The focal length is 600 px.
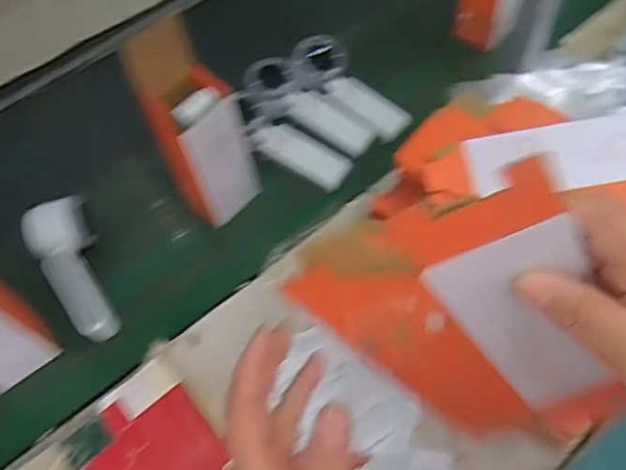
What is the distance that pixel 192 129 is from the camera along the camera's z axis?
56.3 centimetres

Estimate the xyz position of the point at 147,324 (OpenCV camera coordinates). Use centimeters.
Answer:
(-19.7, 10.7, 72.8)

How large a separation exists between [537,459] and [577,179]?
0.841ft

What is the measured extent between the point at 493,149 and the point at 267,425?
12.39 inches

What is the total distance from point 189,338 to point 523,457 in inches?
13.64

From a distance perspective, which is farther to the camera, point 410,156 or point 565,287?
point 410,156

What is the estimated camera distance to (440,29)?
0.85 m

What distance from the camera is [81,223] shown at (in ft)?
2.19

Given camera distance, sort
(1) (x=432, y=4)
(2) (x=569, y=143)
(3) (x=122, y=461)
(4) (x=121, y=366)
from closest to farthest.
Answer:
(2) (x=569, y=143) → (3) (x=122, y=461) → (4) (x=121, y=366) → (1) (x=432, y=4)

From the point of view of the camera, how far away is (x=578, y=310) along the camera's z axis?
0.788 ft

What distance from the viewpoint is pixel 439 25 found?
0.85 meters

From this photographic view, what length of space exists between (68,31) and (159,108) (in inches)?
21.22

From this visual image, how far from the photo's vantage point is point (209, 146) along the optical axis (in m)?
0.58

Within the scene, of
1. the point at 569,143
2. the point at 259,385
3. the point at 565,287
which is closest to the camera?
the point at 565,287

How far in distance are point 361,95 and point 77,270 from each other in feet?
1.27

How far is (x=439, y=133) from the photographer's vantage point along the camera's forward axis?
1.767 feet

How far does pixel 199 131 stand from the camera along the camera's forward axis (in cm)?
56.8

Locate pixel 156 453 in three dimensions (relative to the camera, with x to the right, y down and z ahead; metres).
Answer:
(-0.149, 0.209, 0.583)

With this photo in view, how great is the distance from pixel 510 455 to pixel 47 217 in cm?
52.8

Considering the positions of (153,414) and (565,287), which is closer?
(565,287)

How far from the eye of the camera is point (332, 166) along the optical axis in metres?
0.71

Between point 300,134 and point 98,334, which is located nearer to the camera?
point 98,334

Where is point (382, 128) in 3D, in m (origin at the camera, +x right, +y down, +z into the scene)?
(0.084, -0.129, 0.723)
